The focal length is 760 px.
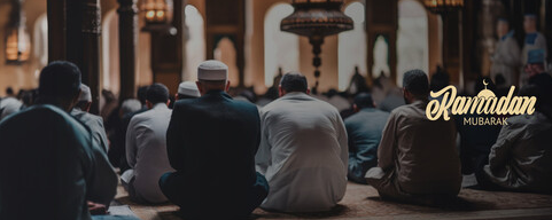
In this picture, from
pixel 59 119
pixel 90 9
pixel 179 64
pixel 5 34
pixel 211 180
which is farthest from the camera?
pixel 5 34

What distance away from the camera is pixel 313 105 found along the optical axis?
210 inches

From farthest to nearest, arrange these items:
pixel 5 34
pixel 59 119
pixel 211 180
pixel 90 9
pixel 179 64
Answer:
1. pixel 5 34
2. pixel 179 64
3. pixel 90 9
4. pixel 211 180
5. pixel 59 119

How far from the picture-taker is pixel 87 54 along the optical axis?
5.96 meters

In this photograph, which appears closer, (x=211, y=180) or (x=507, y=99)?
(x=211, y=180)

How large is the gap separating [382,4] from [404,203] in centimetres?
1020

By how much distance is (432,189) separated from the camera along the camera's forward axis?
17.4 ft

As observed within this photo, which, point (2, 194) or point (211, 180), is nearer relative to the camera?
point (2, 194)

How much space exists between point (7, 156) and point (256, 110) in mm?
2149

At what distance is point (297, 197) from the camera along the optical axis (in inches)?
204

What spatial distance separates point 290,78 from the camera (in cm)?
540

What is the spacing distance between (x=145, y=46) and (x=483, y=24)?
9284 mm

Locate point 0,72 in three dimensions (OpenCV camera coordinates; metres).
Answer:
(-6.65, -0.90, 18.27)

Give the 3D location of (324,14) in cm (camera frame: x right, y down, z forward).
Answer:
(47, -94, 747)

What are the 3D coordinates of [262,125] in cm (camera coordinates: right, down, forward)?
(-10, 11, 541)

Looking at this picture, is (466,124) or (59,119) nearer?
(59,119)

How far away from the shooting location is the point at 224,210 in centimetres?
479

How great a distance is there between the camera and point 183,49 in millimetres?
14379

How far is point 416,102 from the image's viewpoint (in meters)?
5.21

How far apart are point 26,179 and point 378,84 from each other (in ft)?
30.6

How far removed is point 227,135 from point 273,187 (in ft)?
2.40

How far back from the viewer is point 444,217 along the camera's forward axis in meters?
4.97

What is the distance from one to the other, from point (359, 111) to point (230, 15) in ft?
27.8
